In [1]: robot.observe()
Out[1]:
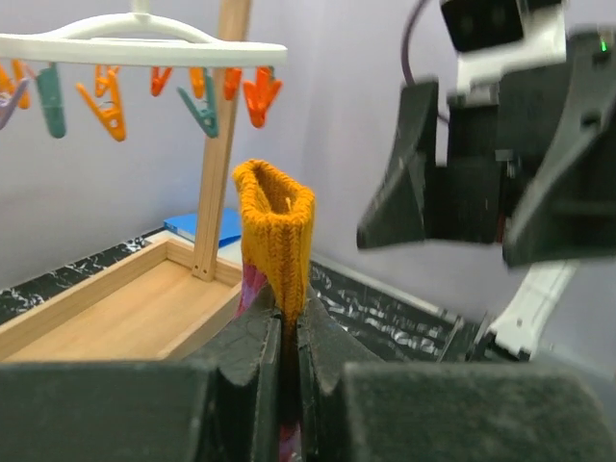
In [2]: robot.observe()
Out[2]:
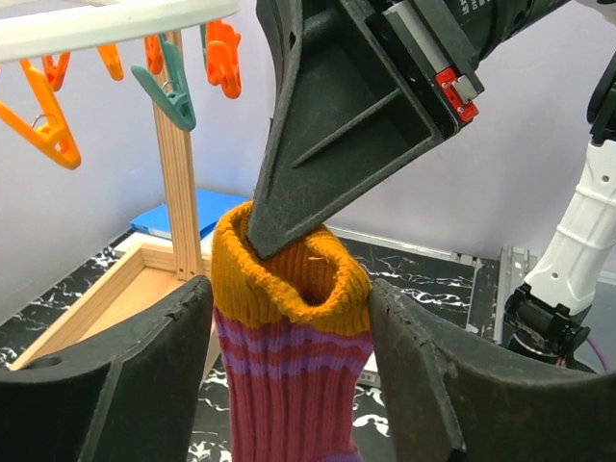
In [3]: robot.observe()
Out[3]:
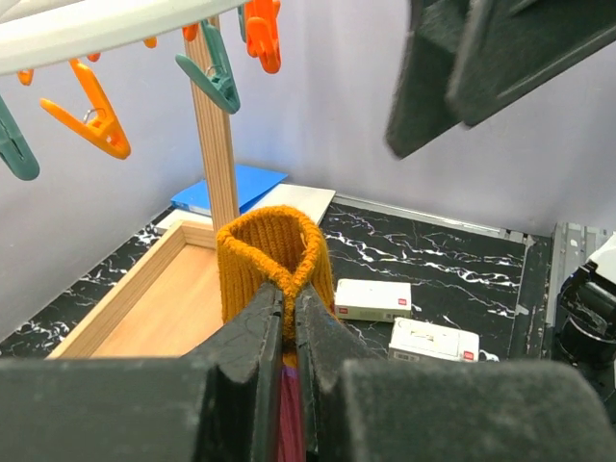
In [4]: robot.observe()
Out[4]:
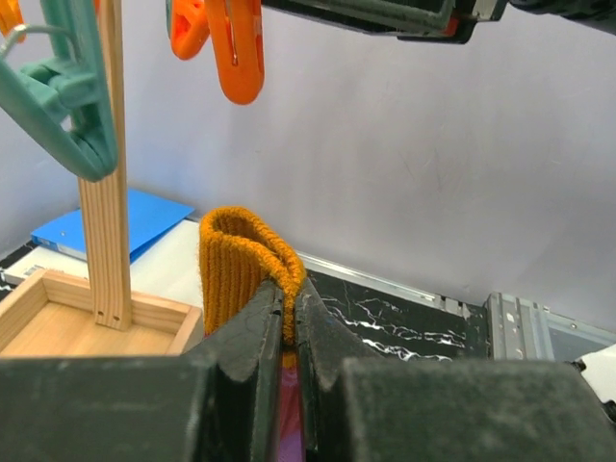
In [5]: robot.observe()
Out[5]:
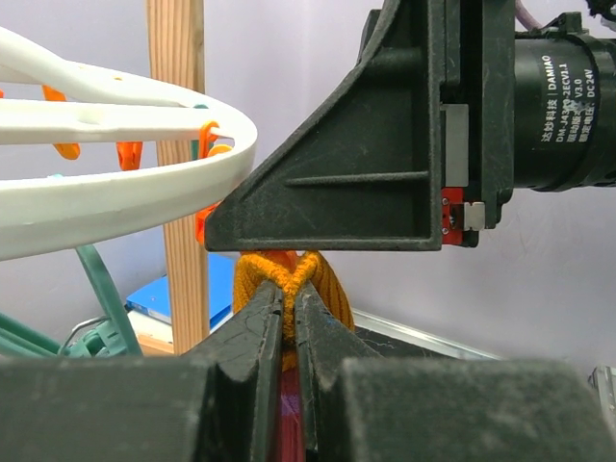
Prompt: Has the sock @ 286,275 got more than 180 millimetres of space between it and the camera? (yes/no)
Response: No.

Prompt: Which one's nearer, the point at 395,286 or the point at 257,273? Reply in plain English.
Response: In the comparison between the point at 395,286 and the point at 257,273, the closer to the camera is the point at 257,273.

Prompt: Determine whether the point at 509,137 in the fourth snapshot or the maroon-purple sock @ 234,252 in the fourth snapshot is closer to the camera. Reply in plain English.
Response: Between the point at 509,137 in the fourth snapshot and the maroon-purple sock @ 234,252 in the fourth snapshot, the one more in the foreground is the maroon-purple sock @ 234,252 in the fourth snapshot.

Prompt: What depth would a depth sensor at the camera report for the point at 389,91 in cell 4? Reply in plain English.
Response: Looking through the camera, the point at 389,91 in cell 4 is about 582 millimetres away.

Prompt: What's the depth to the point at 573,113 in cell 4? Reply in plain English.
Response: The point at 573,113 in cell 4 lies at roughly 537 millimetres from the camera.

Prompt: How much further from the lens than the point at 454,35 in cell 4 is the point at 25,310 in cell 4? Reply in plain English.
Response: Along the optical axis, the point at 25,310 in cell 4 is offset behind the point at 454,35 in cell 4 by 379 millimetres.

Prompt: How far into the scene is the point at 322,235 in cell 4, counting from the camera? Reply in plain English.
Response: The z-distance from the camera to the point at 322,235 in cell 4 is 748 millimetres.

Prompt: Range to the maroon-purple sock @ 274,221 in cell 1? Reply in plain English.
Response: From where the picture was taken, the maroon-purple sock @ 274,221 in cell 1 is about 105 millimetres away.

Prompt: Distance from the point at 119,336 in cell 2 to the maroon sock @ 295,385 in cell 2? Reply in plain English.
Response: Straight-line distance, the maroon sock @ 295,385 in cell 2 to the point at 119,336 in cell 2: 84 millimetres.

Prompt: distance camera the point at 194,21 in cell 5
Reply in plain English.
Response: The distance between the lens and the point at 194,21 in cell 5 is 334 millimetres.

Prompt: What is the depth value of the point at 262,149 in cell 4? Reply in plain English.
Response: Measured from the camera, the point at 262,149 in cell 4 is 690 millimetres away.

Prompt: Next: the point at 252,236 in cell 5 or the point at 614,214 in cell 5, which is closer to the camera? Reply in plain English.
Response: Measured from the camera, the closer of the point at 252,236 in cell 5 and the point at 614,214 in cell 5 is the point at 252,236 in cell 5.

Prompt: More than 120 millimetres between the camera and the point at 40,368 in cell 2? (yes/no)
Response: No.

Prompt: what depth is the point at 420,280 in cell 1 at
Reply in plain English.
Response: The point at 420,280 in cell 1 lies at roughly 945 millimetres from the camera.

